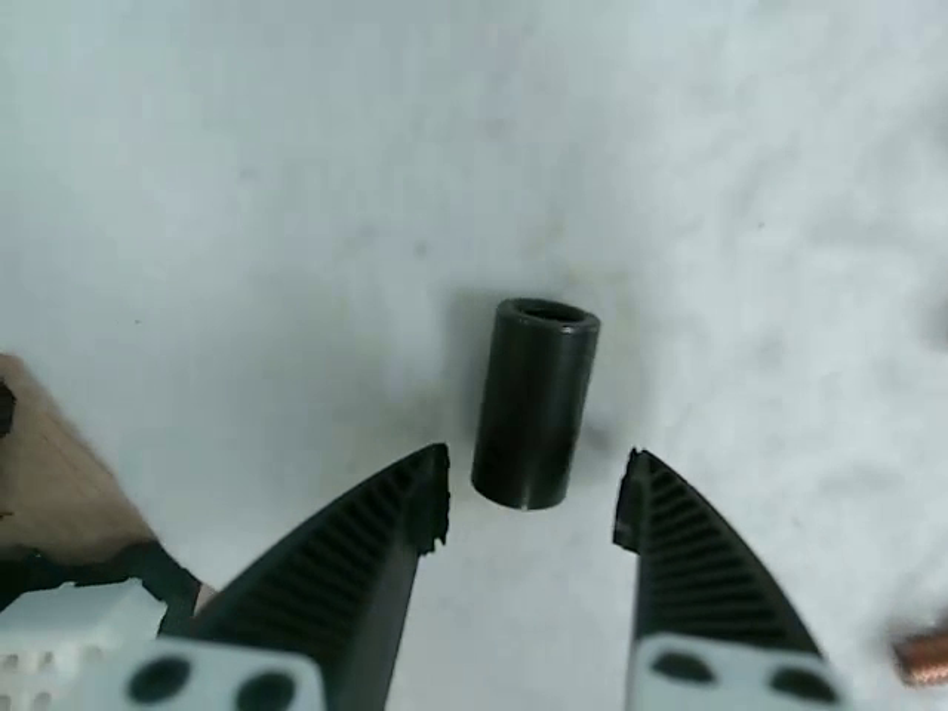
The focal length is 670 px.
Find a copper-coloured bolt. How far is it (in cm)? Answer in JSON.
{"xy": [920, 655], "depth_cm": 12.6}
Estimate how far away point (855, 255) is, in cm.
11.1
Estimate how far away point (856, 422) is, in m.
0.119
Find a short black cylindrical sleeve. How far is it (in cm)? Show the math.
Pixel: (536, 391)
Edges: (514, 508), (551, 301)
Size in pixels = sqrt((551 - 514)**2 + (508 - 301)**2) = 210 px
Real size ~ 3.6 cm
Depth = focal length * real size / size in pixels = 670 * 3.6 / 210 = 11.5 cm
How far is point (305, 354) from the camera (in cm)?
12.4
